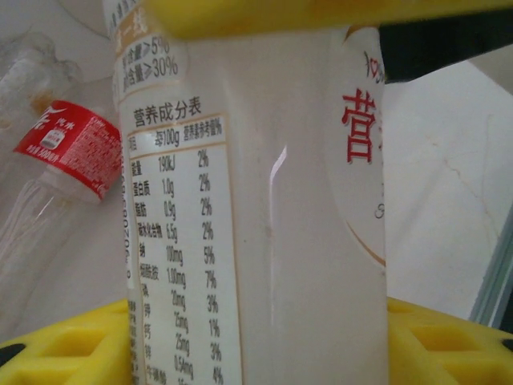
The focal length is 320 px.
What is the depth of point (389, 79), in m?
0.138
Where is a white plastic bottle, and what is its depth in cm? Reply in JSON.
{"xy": [304, 224], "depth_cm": 5.5}
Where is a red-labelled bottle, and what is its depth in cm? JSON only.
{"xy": [68, 148], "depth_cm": 19.6}
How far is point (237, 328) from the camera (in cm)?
5.3
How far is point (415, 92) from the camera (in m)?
0.392
